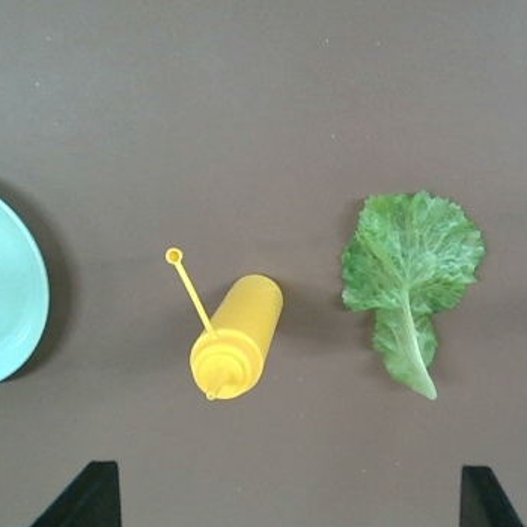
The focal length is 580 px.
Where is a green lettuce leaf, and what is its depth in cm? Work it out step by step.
Location: (414, 250)
Edge pixels: (379, 352), (433, 197)
Size in pixels = sqrt((433 - 379)**2 + (352 - 197)**2) = 164 px
Real size ~ 13.9 cm
Distance = focal length * real size / size in pixels = 580 * 13.9 / 164 = 49.2 cm
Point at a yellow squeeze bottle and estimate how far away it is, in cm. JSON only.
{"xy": [228, 359], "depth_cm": 36.2}
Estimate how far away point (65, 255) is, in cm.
50.6
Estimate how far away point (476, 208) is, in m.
0.489
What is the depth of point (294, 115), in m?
0.473
